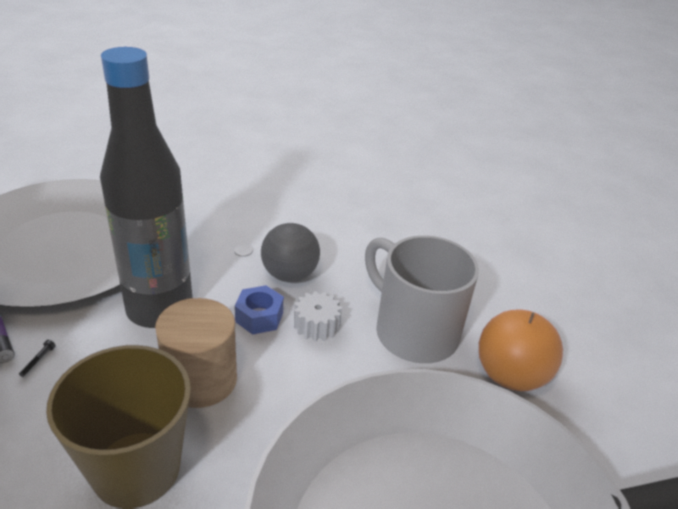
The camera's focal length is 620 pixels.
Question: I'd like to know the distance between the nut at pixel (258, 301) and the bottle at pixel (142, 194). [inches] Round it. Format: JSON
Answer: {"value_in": 6}

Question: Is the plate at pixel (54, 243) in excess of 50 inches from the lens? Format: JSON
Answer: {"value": false}

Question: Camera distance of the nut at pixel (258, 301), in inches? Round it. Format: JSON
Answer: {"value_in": 22}

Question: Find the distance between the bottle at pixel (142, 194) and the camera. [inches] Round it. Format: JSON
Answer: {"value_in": 18}

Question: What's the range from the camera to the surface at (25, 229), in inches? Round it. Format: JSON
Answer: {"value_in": 25}

